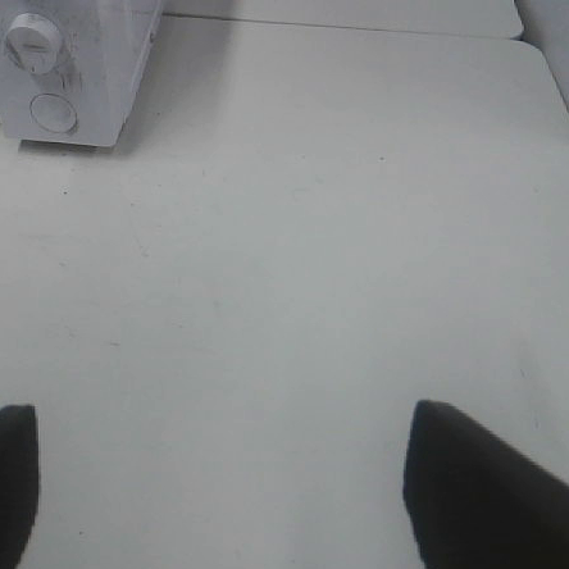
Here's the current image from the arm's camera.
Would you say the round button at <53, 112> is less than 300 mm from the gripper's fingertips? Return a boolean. false
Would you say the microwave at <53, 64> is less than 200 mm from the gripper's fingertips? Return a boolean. false
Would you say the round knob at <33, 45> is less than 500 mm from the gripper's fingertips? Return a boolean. true
